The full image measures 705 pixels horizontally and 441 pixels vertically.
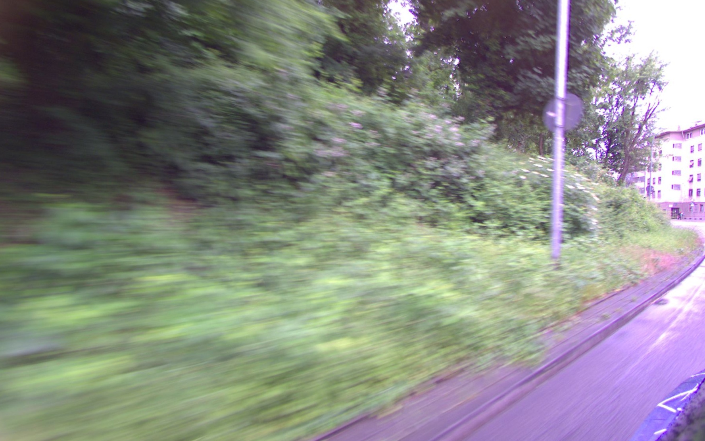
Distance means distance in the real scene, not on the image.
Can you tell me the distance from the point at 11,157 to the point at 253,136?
322 cm

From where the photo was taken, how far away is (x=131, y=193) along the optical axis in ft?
17.2

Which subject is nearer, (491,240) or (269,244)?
(269,244)

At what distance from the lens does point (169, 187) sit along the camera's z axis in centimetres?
598

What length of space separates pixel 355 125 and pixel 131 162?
4739 millimetres

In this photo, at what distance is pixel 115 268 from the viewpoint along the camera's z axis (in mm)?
3078

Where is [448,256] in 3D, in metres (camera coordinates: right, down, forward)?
(1.35, 0.49, 5.57)

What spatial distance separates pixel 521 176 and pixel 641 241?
5096 millimetres

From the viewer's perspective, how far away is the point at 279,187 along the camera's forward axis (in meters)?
6.70

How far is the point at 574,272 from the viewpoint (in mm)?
6003

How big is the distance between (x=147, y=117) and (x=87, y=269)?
178 inches

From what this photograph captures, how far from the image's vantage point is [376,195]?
746cm

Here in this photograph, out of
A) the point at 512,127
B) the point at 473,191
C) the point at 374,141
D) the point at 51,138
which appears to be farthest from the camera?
the point at 512,127

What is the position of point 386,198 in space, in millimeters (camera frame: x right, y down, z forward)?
(731, -453, 8408)

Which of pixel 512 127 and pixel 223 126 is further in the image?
pixel 512 127

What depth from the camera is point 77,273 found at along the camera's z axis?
9.97 ft

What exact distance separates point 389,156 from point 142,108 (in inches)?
193

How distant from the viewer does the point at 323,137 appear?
7075 millimetres

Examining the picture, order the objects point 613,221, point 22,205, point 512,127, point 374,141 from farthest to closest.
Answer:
point 512,127 → point 613,221 → point 374,141 → point 22,205

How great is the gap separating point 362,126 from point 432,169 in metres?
1.85

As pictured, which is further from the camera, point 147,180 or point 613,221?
point 613,221

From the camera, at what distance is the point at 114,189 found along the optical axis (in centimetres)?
517

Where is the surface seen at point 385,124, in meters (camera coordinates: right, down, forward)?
(0.84, -2.34, 9.96)
